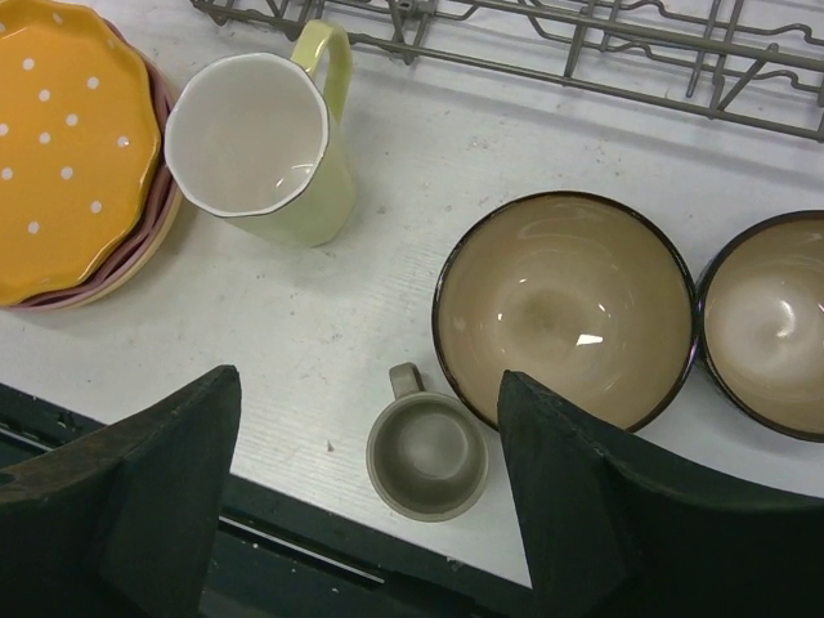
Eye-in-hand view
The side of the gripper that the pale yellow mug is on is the left.
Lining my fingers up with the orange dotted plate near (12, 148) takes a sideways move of twenty-three centimetres to the left.
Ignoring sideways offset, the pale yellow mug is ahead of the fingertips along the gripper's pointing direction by eighteen centimetres.
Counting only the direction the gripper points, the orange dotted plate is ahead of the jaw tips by twenty-three centimetres.
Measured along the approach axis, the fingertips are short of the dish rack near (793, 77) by twenty-three centimetres.
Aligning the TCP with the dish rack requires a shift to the right.
